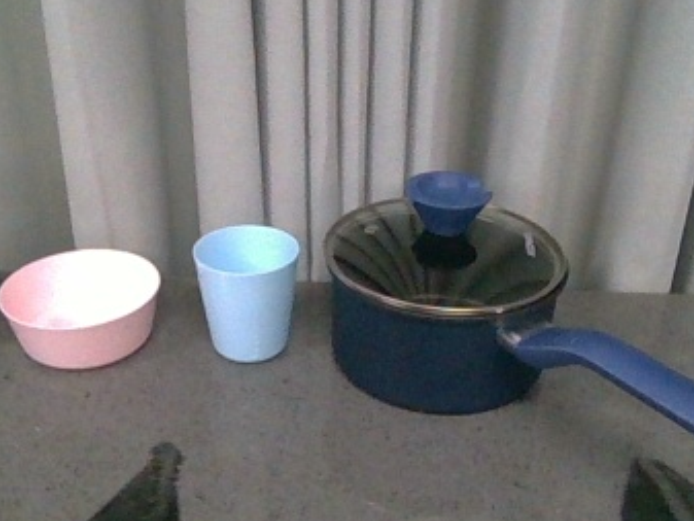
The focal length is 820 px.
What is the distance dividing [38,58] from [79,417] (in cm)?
29.3

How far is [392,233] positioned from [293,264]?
0.261 ft

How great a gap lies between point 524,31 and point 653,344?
0.258 meters

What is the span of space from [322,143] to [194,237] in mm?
157

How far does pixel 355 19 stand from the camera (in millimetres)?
589

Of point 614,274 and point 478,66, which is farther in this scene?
point 614,274

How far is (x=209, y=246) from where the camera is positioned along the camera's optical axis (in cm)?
59.7

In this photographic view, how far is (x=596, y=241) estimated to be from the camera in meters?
0.723

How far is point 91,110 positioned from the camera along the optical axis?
0.624m

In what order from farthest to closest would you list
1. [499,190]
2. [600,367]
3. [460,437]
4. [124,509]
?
[499,190] → [460,437] → [600,367] → [124,509]

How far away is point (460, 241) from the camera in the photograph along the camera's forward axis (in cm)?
58.0

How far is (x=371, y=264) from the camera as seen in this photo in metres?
0.559

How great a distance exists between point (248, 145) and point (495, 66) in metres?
0.201

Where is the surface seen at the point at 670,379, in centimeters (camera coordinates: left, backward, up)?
(-16.6, -42.1, -6.1)

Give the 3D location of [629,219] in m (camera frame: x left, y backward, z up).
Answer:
(-0.234, -0.688, 0.034)

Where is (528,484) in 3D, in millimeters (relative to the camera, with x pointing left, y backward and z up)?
(-108, -484, -134)

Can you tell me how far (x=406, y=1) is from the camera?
58.2 centimetres

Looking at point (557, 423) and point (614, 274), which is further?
point (614, 274)

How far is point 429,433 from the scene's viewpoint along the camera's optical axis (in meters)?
0.526

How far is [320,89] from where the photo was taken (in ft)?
2.018

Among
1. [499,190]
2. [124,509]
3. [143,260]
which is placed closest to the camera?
[124,509]

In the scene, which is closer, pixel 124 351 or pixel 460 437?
pixel 460 437
